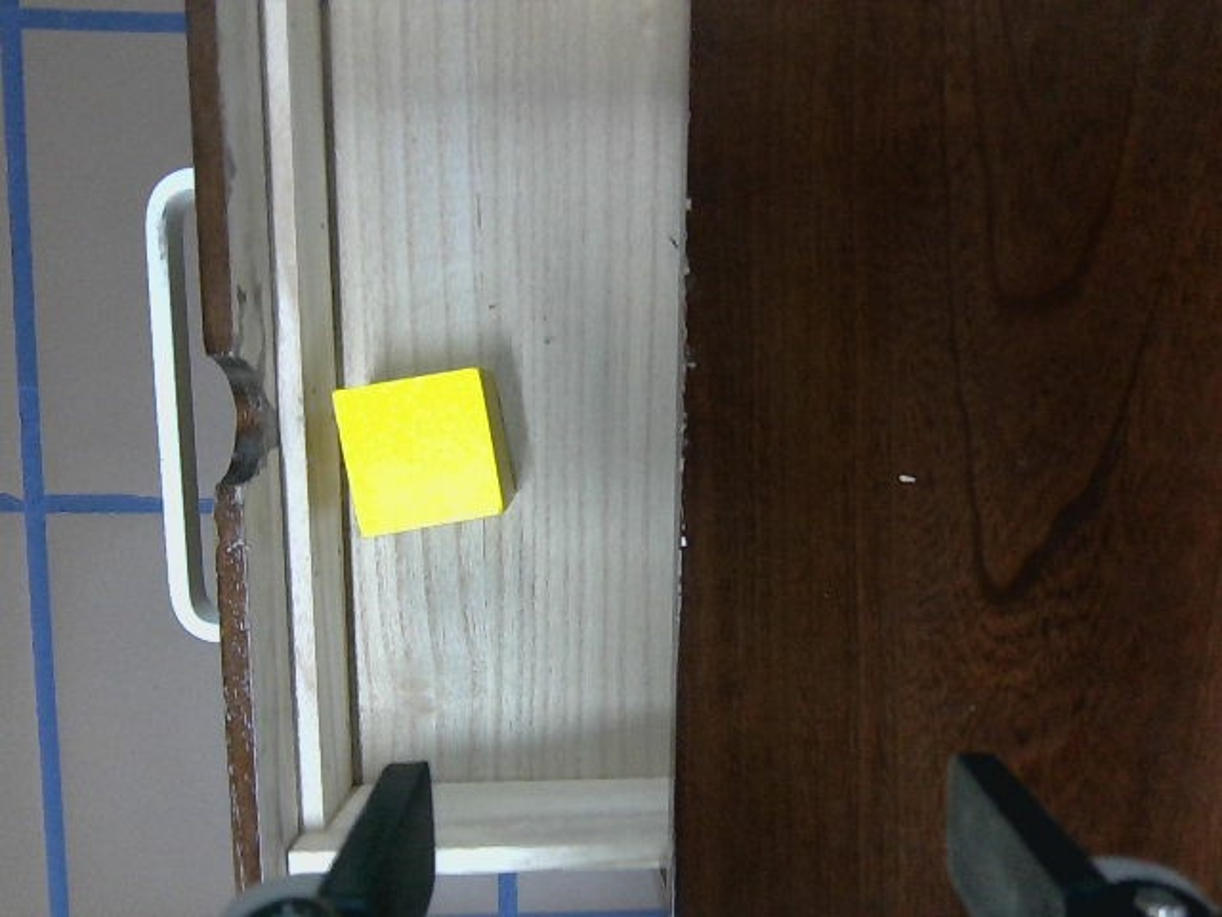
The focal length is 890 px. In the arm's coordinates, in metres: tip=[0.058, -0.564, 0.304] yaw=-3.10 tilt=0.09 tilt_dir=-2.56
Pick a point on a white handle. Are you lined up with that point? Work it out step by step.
White handle: pixel (172, 199)
Going straight down, the gripper lands at: (614, 580)
Offset right in the image ≈ -0.146 m
Offset up in the image ≈ 0.139 m
Image right, in the arm's axes = (cos(yaw), sin(yaw)) = (cos(-3.10), sin(-3.10)) = (-0.999, -0.042)
Image up, in the arm's axes = (-sin(yaw), cos(yaw)) = (0.042, -0.999)
Move = offset right × image right + offset up × image up = -0.146 × (-0.999, -0.042) + 0.139 × (0.042, -0.999) = (0.152, -0.133) m
Goal = tip + move = (0.058, -0.564) + (0.152, -0.133) = (0.210, -0.697) m
Length of the move = √(0.152² + (-0.133)²) = 0.202 m
Lined up (within 0.02 m)? 0.202 ≥ 0.02, so no
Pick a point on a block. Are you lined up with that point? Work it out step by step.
Block: pixel (422, 440)
Going straight down, the gripper lands at: (614, 580)
Offset right in the image ≈ -0.064 m
Offset up in the image ≈ 0.058 m
Image right, in the arm's axes = (cos(yaw), sin(yaw)) = (cos(-3.10), sin(-3.10)) = (-0.999, -0.042)
Image up, in the arm's axes = (-sin(yaw), cos(yaw)) = (0.042, -0.999)
Move = offset right × image right + offset up × image up = -0.064 × (-0.999, -0.042) + 0.058 × (0.042, -0.999) = (0.066, -0.055) m
Goal = tip + move = (0.058, -0.564) + (0.066, -0.055) = (0.124, -0.619) m
Length of the move = √(0.066² + (-0.055)²) = 0.086 m
Lined up (within 0.02 m)? 0.086 ≥ 0.02, so no
